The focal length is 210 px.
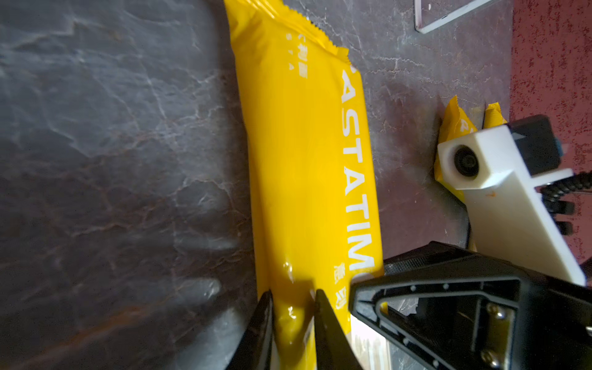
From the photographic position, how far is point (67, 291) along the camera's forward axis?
0.068 meters

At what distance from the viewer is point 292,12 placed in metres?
0.099

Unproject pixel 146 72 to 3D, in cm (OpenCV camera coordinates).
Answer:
(-5.6, -4.0, 8.0)

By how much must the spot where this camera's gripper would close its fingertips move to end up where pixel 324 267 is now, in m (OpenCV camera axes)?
(0.015, -0.014, 0.004)

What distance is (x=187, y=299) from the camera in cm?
8.9

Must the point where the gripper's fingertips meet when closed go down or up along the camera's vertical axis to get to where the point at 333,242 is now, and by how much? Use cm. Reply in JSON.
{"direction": "up", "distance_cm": 2.4}

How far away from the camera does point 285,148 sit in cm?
8.9

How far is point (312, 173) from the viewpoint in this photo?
0.097 m

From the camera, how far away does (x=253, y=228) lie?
0.100 metres

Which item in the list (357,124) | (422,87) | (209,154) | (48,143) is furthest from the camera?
(422,87)

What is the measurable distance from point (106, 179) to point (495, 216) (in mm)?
201

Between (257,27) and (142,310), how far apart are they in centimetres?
11.5

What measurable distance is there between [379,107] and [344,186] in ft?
0.323

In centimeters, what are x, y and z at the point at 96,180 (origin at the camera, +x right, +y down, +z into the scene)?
(-6.9, -0.1, 7.2)

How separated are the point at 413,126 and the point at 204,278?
21.8 cm

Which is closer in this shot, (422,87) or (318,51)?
(318,51)

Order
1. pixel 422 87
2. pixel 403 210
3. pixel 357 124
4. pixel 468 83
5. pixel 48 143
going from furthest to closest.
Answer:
1. pixel 468 83
2. pixel 422 87
3. pixel 403 210
4. pixel 357 124
5. pixel 48 143

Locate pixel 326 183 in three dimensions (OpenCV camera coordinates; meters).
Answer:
(0.016, 0.000, 0.102)

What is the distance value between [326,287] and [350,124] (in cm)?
8.0

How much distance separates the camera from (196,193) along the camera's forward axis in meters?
0.091

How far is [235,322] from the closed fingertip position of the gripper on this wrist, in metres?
0.032

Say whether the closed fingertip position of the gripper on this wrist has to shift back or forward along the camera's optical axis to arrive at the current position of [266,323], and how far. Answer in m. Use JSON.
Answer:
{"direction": "back", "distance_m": 0.019}

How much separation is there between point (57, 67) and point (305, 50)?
8.9 cm

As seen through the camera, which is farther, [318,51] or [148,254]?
[318,51]

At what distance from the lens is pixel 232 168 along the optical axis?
0.329ft

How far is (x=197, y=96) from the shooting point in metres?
0.091

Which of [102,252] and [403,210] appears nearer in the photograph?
[102,252]
